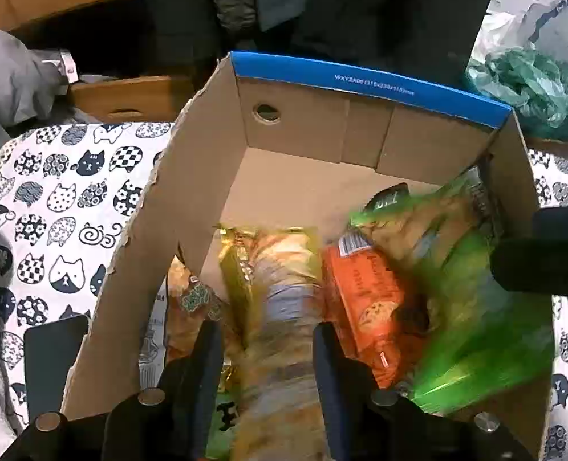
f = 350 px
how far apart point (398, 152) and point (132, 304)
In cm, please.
24.2 cm.
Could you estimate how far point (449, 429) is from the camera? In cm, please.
6.9 cm.
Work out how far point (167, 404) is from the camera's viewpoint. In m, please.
0.074 m.
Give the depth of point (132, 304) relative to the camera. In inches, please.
7.0 in.
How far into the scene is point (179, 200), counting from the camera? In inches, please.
8.7 in.
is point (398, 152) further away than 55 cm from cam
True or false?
False.
